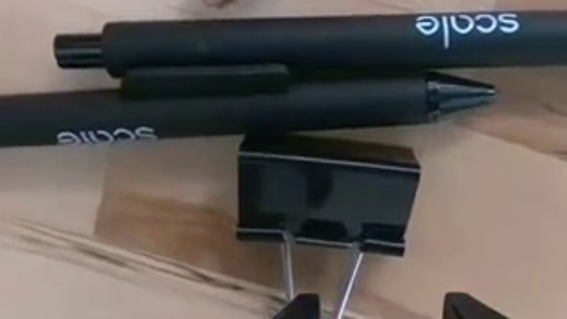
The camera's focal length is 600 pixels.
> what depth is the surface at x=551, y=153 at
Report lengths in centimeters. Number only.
11.7
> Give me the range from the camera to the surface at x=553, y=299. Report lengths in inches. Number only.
4.8
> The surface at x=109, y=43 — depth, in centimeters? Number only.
11.0
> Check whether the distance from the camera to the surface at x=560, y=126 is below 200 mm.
Yes.
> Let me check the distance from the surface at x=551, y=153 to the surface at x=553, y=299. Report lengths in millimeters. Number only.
32
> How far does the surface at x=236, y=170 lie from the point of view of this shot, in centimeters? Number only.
12.2
